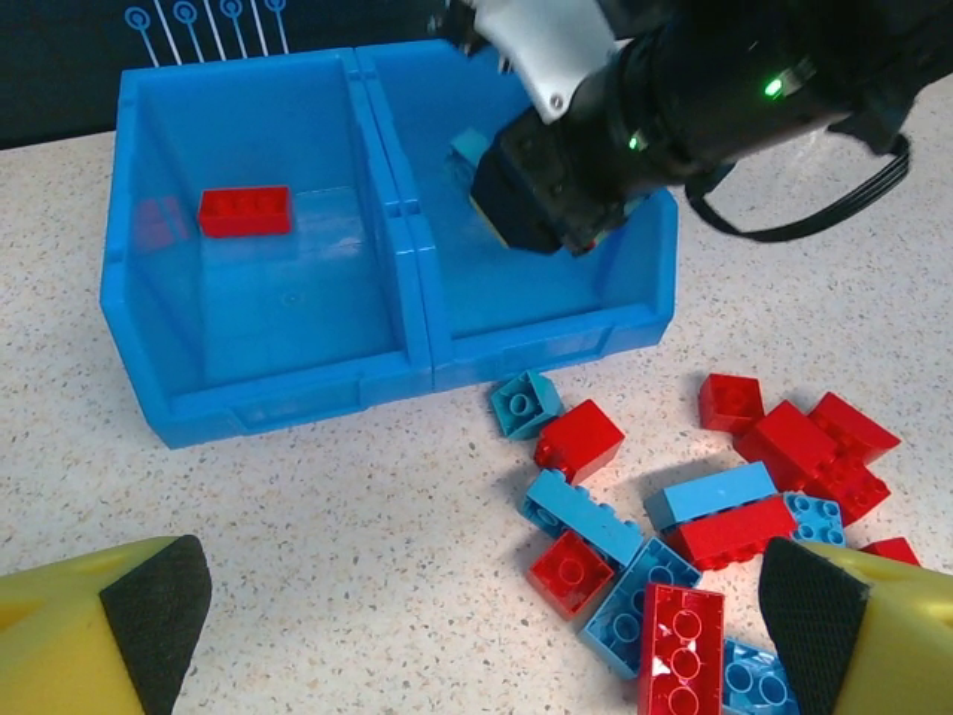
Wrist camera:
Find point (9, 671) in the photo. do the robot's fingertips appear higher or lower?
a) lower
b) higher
b) higher
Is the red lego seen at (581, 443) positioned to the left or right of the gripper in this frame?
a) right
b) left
a) right
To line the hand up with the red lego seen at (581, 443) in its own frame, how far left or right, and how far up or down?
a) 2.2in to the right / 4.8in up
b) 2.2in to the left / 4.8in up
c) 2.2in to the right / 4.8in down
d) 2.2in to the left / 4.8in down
c) 2.2in to the right / 4.8in down
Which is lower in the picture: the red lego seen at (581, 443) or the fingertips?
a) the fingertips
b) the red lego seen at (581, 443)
a) the fingertips
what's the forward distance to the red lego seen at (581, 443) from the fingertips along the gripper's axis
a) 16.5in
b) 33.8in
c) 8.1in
c) 8.1in
